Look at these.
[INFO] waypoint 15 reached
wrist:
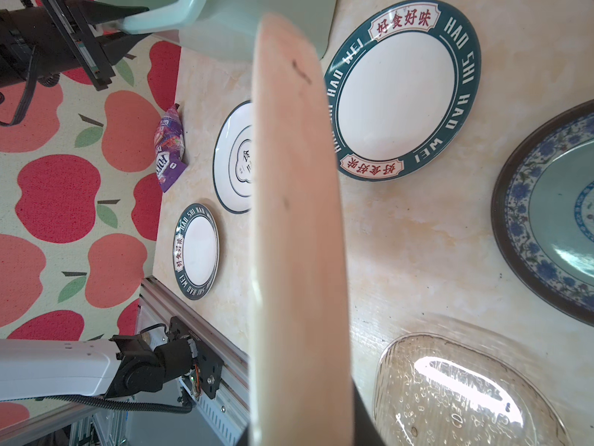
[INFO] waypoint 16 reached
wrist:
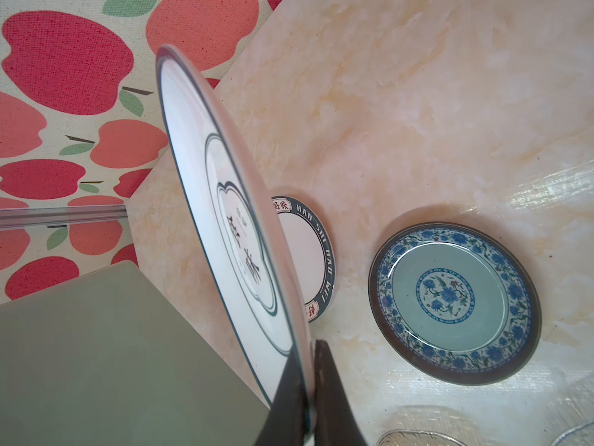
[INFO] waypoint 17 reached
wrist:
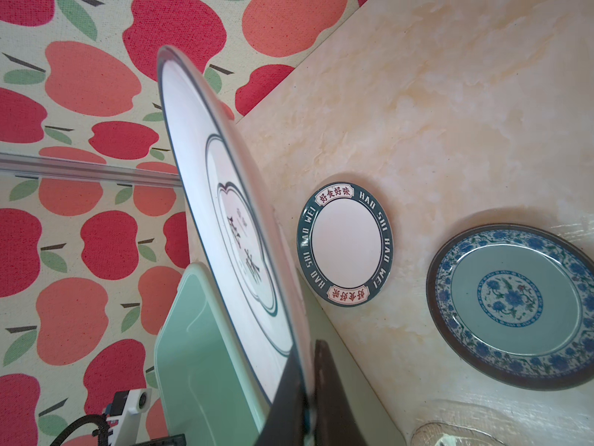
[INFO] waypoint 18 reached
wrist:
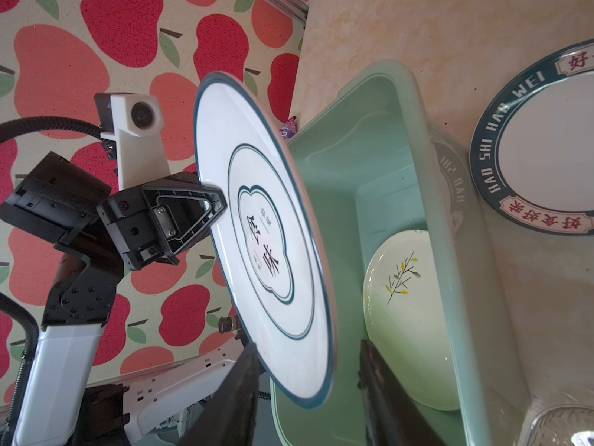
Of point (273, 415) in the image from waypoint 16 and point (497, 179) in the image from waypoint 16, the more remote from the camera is point (497, 179) in the image from waypoint 16.
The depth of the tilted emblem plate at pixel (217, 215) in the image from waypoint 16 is 17.1 centimeters.
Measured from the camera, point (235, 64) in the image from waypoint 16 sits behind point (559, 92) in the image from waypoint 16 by 24.1 centimeters.
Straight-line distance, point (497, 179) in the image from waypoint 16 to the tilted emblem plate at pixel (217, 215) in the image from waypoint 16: 24.9 centimeters.
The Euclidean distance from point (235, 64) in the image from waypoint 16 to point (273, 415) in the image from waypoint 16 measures 49.1 centimeters.
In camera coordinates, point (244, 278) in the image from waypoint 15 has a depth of 43.1 centimeters.
